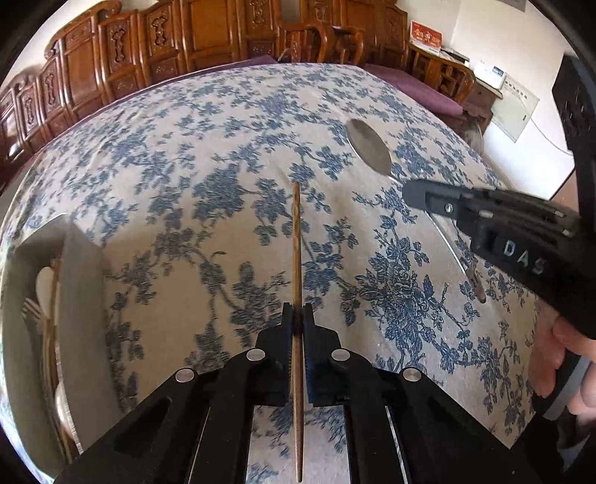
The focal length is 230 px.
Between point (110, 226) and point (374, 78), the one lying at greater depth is point (374, 78).
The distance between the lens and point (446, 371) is 125 mm.
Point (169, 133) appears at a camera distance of 248 mm.
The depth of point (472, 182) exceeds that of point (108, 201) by 57 mm.
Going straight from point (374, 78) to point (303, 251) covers 550 mm.
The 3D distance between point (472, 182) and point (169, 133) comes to 426 mm.
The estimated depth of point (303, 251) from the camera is 167 mm.
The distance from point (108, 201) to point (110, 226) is 41 mm.
